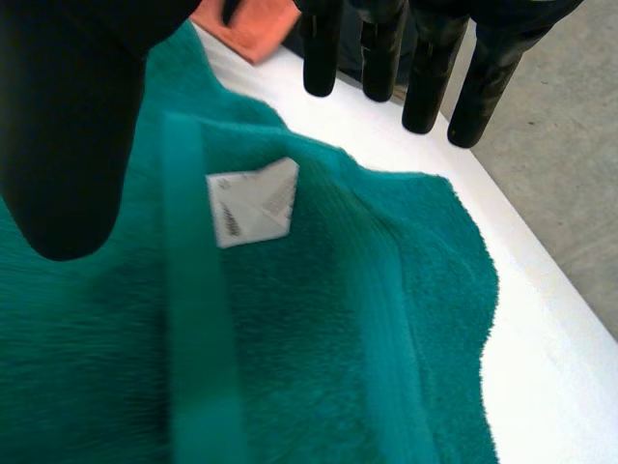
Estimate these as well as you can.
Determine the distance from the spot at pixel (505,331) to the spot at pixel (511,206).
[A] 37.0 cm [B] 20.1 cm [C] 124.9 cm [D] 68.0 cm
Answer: A
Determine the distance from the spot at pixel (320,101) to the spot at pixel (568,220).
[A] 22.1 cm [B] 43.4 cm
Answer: B
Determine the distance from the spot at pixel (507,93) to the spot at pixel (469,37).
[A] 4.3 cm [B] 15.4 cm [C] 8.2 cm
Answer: B
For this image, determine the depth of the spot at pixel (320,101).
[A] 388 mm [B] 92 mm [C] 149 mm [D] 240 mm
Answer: A
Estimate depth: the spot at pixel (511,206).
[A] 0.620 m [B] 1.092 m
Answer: A
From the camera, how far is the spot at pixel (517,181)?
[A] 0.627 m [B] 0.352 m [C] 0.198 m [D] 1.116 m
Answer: A
